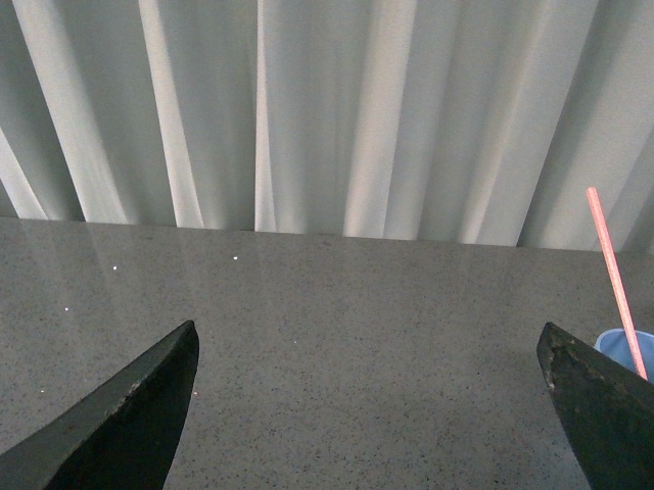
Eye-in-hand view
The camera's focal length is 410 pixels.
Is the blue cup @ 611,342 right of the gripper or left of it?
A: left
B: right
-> B
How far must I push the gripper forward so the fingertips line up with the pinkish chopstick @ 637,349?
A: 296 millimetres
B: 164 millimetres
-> B
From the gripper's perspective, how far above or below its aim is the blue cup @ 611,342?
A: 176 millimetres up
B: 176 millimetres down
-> B
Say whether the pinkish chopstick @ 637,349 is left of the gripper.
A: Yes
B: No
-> B
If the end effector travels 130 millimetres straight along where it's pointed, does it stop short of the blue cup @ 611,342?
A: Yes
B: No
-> A
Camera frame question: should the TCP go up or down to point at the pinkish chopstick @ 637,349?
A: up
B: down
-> B
